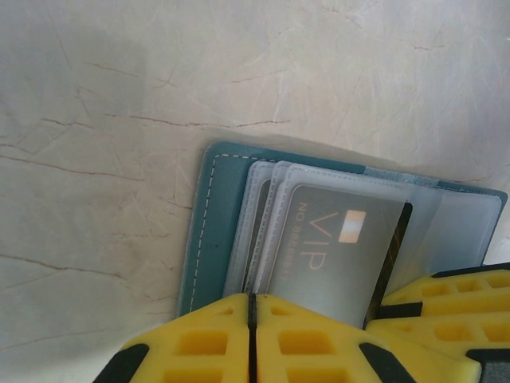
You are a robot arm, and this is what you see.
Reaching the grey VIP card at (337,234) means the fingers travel 0.028m right, 0.014m up and 0.019m forward.
